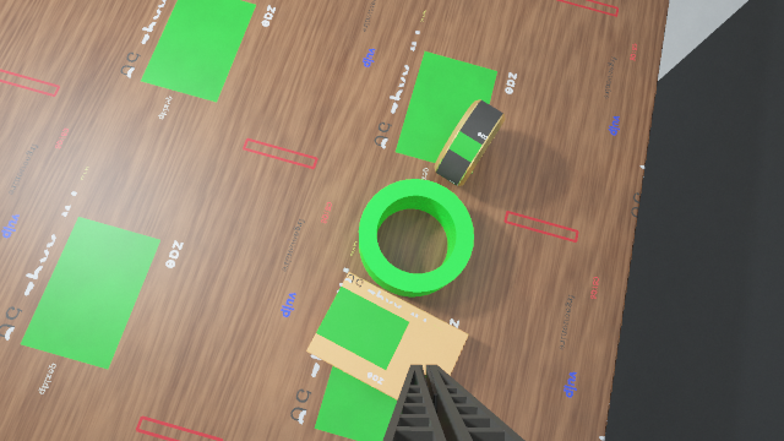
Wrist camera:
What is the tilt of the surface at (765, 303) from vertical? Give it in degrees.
0
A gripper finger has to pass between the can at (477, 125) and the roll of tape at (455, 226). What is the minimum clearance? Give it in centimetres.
1.3
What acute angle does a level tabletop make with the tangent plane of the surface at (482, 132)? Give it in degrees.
6
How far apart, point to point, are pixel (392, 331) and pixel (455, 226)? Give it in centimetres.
11.6
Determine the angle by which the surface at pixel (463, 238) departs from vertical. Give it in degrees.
90
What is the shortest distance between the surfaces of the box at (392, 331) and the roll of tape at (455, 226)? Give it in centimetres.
0.4
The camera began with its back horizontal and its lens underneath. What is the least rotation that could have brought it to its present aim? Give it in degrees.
15
